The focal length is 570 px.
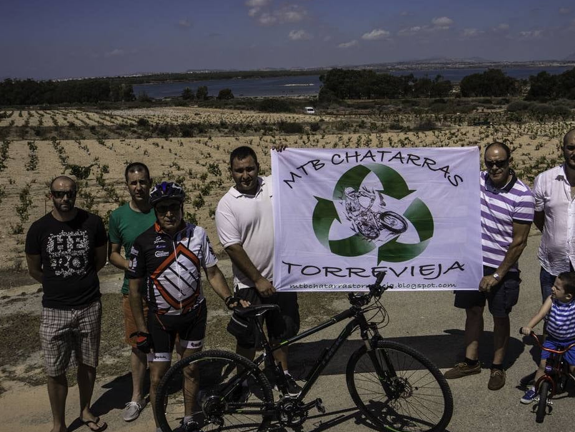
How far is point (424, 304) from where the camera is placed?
284 inches

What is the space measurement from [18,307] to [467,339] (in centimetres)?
571

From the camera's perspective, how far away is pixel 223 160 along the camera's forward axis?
2875cm

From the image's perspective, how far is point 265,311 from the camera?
4.19m

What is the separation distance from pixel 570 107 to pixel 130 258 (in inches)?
3111

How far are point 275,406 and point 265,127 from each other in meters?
45.4

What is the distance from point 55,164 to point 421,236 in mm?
27239

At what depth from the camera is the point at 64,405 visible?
180 inches

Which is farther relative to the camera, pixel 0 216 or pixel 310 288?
pixel 0 216

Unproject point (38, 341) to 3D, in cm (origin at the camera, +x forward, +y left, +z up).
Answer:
(655, 281, -142)

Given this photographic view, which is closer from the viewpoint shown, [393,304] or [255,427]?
[255,427]

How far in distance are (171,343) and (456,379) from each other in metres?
2.63

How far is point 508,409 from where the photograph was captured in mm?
4663

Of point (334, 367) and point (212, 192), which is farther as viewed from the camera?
point (212, 192)

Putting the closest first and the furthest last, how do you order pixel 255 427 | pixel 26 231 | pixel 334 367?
pixel 255 427 → pixel 334 367 → pixel 26 231

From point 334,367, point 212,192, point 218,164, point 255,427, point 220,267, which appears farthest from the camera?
point 218,164

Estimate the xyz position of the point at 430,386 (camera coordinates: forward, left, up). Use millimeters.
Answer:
(4365, -1106, -1317)

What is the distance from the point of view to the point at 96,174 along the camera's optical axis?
2463 cm

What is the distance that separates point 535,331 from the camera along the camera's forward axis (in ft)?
20.6

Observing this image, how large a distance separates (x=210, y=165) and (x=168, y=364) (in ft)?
72.0

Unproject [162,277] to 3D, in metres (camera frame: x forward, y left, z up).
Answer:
(4.13, 0.90, -0.44)

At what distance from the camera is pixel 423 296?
7483mm

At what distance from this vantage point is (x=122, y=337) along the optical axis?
259 inches
